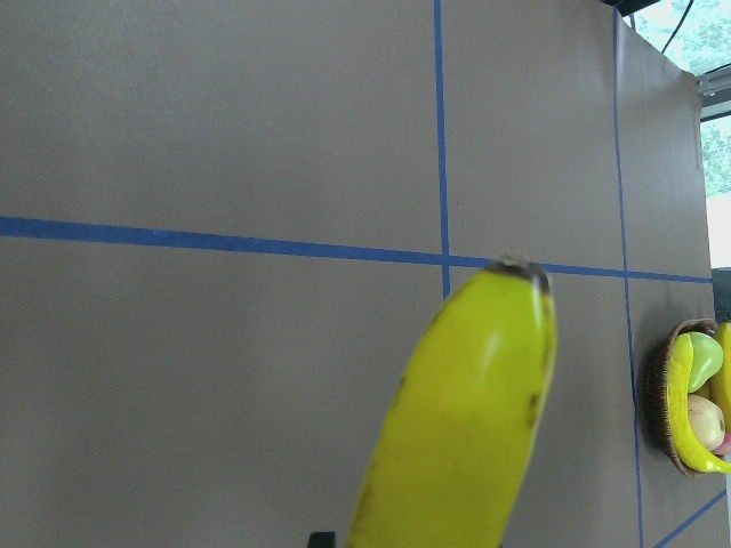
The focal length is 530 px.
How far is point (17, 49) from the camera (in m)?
0.277
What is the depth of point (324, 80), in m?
0.416
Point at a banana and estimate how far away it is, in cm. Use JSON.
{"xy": [450, 459], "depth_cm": 13.3}
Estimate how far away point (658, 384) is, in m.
0.749
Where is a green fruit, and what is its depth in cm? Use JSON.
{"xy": [706, 348], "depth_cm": 76.1}
